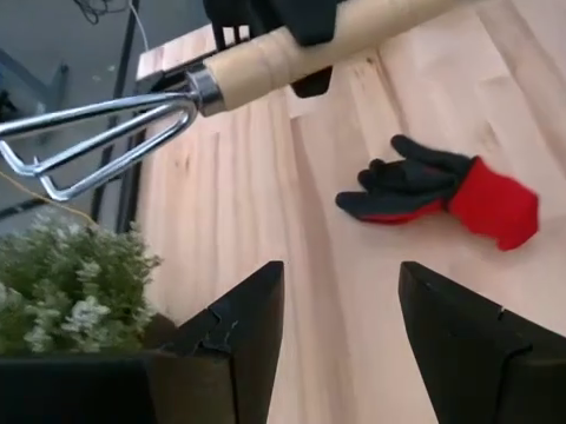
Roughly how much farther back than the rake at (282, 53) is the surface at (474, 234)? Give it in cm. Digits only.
24.3
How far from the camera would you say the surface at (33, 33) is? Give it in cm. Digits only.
331.1
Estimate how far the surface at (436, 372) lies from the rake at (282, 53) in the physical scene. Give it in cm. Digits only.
10.3
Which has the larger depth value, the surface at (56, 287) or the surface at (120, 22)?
surface at (120, 22)
